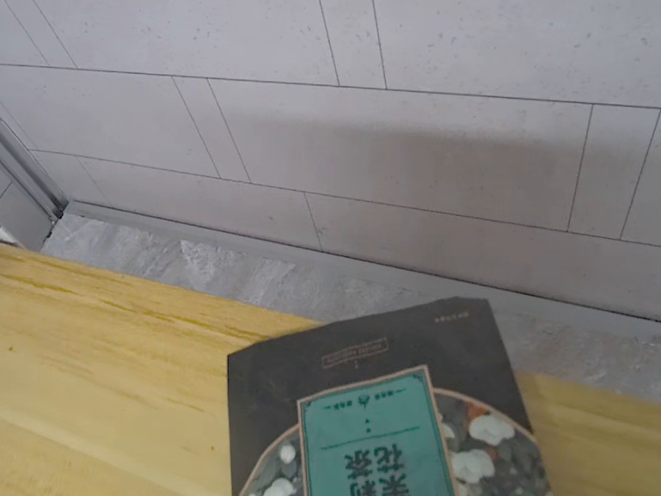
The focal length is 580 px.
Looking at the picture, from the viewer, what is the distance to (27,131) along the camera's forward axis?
0.680 metres

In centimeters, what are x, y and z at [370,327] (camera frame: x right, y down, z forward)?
(1.1, 2.2, 16.7)

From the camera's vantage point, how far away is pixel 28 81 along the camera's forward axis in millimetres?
597

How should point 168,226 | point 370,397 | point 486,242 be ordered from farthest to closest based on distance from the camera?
point 168,226 → point 486,242 → point 370,397

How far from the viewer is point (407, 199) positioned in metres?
0.520

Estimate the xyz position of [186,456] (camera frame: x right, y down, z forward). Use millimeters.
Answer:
(-42, 57, 160)

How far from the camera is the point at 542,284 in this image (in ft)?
1.759

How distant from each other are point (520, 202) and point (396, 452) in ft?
1.193

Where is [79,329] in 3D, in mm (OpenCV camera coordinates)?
(-88, 27, 194)

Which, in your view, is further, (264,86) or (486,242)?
(486,242)

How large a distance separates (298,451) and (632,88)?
31.7cm

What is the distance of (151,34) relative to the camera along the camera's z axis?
18.77 inches

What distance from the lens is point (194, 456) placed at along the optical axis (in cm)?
16.0

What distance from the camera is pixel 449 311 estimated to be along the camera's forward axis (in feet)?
0.543

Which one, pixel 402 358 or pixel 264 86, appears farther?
pixel 264 86

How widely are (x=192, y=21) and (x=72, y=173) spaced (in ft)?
1.183

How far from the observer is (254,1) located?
414mm

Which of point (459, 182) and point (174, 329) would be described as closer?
point (174, 329)

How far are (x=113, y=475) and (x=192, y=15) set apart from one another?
363 mm

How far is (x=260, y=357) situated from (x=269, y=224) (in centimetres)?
46.8

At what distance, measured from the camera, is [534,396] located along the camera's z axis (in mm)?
150

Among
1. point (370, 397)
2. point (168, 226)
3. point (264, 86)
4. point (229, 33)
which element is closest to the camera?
point (370, 397)

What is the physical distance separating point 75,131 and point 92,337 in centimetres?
51.6
